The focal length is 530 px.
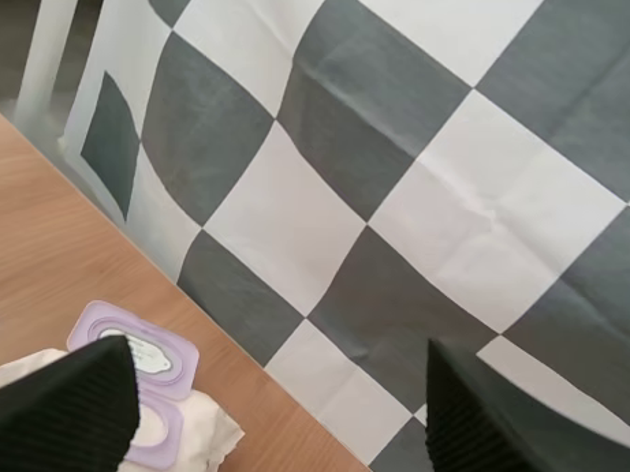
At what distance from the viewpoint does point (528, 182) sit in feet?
1.399

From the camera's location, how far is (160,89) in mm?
610

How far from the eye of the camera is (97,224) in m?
0.648

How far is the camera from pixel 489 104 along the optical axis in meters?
0.426

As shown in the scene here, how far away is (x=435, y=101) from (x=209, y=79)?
256 mm

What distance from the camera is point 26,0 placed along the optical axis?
2121mm

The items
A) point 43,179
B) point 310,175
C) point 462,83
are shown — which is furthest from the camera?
point 43,179

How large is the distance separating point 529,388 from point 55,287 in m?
0.477

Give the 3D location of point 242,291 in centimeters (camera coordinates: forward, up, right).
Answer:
(61.3, -6.3, -8.2)

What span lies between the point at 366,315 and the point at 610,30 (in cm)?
33.6

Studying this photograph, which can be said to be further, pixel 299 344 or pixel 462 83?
pixel 299 344

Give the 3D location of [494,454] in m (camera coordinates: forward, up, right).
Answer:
(0.078, -0.033, 0.027)

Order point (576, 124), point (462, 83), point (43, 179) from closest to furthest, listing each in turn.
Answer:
1. point (576, 124)
2. point (462, 83)
3. point (43, 179)

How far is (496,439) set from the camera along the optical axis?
0.255 ft

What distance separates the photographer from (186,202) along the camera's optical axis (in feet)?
2.038

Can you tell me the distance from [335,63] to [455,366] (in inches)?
16.86

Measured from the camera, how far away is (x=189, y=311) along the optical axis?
0.620 metres

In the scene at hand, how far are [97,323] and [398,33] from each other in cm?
36.4

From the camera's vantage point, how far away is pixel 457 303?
1.581 ft

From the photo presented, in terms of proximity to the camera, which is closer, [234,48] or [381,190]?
[381,190]

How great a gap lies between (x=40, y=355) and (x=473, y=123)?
41.2 cm

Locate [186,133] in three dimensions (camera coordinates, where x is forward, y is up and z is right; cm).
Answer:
(60.3, 11.7, -14.5)
